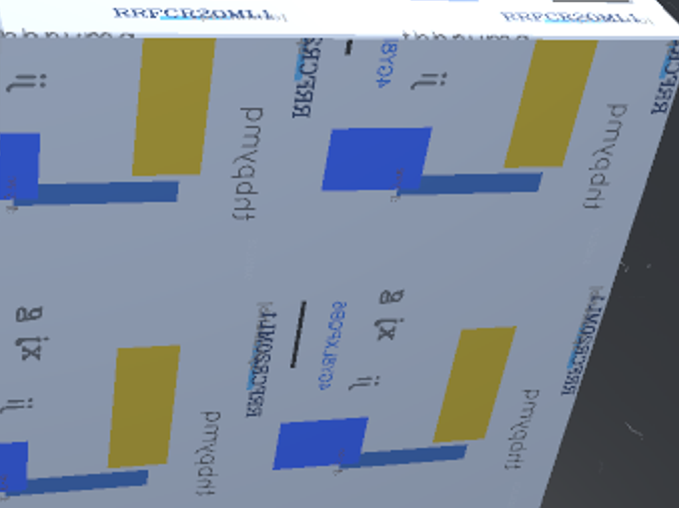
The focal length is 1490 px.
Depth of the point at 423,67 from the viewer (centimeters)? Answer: Somewhere near 40.8cm.
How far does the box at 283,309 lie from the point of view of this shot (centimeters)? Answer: It's 44.6cm away.
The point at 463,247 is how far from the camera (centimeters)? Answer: 45.1cm.
